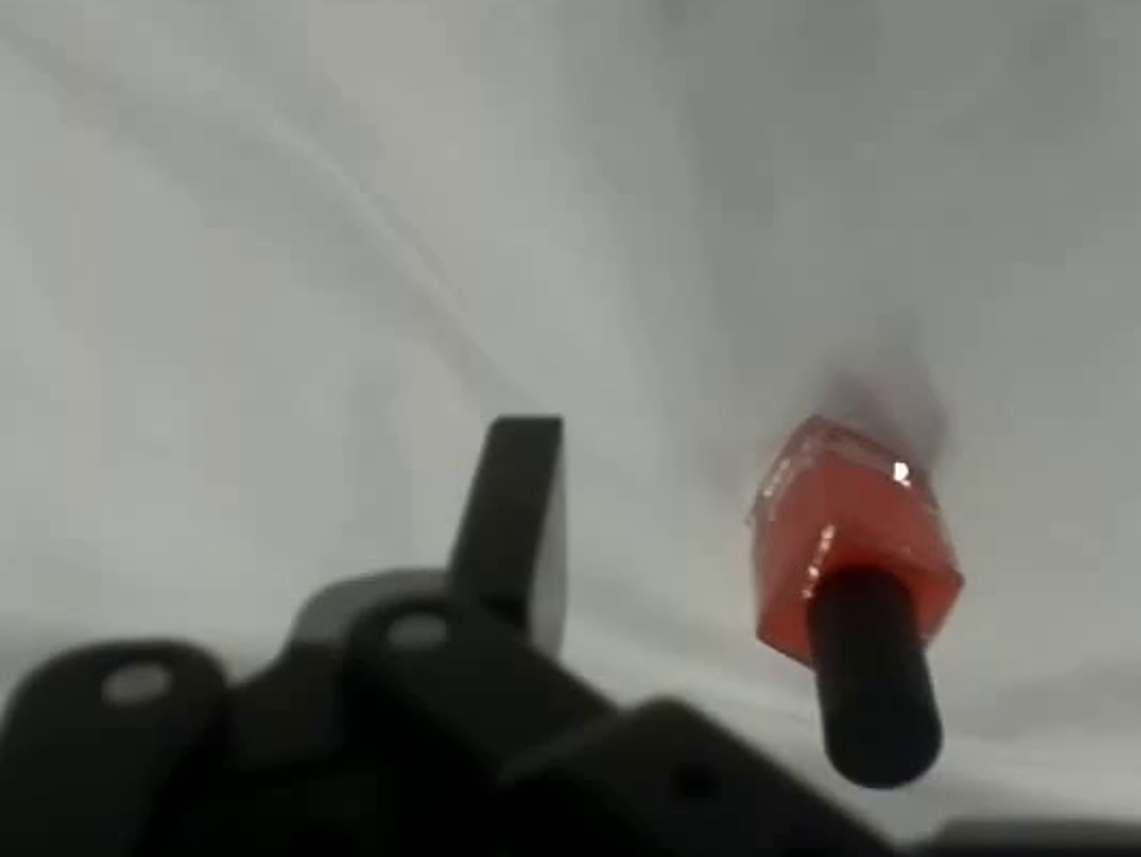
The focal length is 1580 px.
In this picture, how far from the camera is the black cap (centimetres)? Tell me briefly. Roughly 22 cm from the viewpoint.
4 cm wide hole, the black cap pass or not
(yes/no) Yes.
